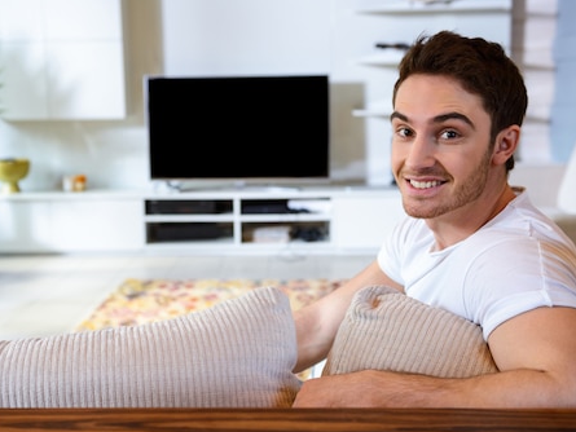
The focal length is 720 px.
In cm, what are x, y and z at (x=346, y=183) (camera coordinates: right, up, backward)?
(44, 25, -547)

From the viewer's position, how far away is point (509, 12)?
5.12m

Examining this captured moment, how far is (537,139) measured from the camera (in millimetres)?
5382

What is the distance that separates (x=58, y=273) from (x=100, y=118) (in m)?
1.21

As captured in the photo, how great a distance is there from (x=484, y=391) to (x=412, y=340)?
126 mm

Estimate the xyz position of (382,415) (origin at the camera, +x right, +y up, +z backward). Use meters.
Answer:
(0.11, -0.23, -0.85)

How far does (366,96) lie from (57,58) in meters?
2.26

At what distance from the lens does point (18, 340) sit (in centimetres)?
100

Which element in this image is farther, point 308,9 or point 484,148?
point 308,9

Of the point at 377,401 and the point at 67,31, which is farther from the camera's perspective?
the point at 67,31

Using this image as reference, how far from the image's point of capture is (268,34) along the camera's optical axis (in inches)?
208

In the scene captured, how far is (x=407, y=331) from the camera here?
1047mm

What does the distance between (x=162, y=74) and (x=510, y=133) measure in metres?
4.40

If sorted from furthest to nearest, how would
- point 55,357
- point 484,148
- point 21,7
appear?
point 21,7 → point 484,148 → point 55,357

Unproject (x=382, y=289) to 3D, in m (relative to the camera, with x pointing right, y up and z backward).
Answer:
(0.15, -0.12, -1.19)

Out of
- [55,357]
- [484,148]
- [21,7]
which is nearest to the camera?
[55,357]

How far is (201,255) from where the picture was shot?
5.12 meters

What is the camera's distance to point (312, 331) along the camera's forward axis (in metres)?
1.49

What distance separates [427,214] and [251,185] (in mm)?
4180

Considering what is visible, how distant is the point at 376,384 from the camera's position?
1005mm

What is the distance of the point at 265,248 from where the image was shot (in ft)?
17.0

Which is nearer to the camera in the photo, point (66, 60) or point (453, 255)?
point (453, 255)

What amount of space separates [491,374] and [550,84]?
475cm
